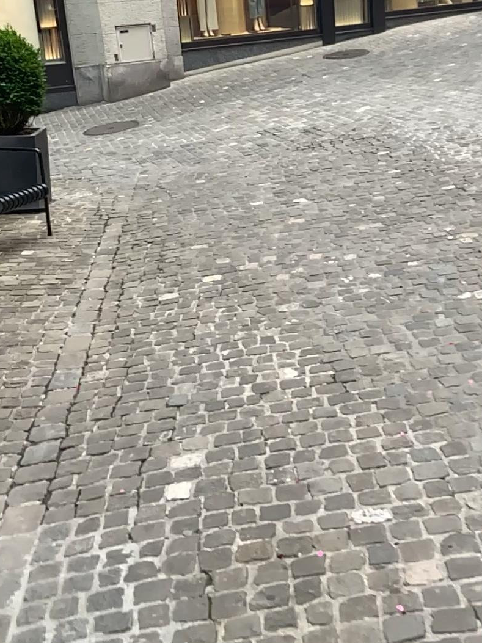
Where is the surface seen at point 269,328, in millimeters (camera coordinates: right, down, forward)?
(130, 31, 4392)

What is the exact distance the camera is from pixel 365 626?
2.35m

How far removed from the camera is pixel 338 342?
410 centimetres

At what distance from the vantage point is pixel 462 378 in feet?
11.7

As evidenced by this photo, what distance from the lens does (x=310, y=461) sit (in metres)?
3.15

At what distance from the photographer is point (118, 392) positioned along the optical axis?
3946mm

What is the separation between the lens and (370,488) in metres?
2.93

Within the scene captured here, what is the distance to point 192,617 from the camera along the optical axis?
2496 millimetres

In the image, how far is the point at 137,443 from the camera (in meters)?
3.50

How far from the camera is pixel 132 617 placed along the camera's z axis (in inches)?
100
